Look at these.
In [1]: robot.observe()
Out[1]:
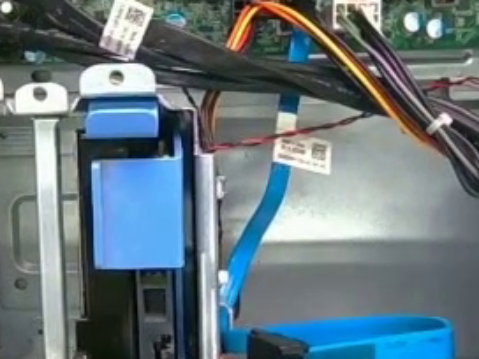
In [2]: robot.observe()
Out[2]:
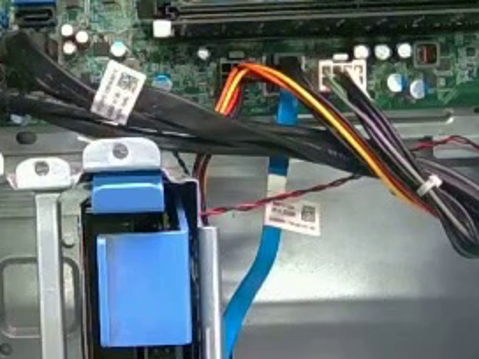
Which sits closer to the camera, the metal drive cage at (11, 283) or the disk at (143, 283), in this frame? The disk is closer to the camera.
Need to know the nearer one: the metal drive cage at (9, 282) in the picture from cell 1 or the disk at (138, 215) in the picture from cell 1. Should be the disk.
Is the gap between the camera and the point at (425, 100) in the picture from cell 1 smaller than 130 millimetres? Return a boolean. False
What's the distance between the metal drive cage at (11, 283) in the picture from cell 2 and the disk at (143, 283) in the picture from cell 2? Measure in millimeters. They're about 171 millimetres apart.
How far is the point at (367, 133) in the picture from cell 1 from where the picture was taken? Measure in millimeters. 328 millimetres.
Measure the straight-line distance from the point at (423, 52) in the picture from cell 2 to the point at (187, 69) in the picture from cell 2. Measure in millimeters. About 99 millimetres apart.
